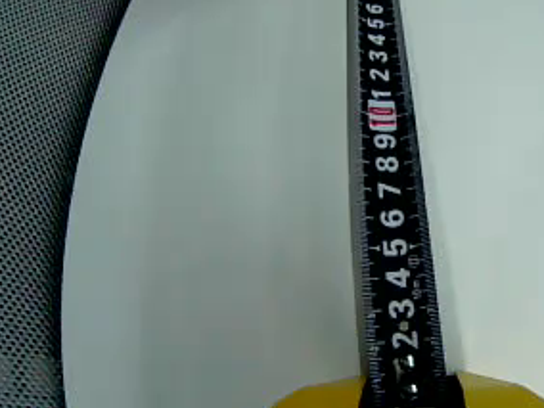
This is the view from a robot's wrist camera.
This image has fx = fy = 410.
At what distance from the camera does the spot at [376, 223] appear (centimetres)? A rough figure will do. Close to 12 cm.
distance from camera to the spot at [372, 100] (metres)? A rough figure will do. About 0.14 m.
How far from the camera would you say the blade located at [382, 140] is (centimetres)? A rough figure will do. Looks like 13 cm.
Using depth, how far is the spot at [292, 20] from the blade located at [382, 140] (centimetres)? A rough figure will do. Around 10 cm, point to point.
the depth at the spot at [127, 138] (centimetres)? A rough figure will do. 20 cm.
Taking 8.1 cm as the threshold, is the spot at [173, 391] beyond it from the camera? Yes.
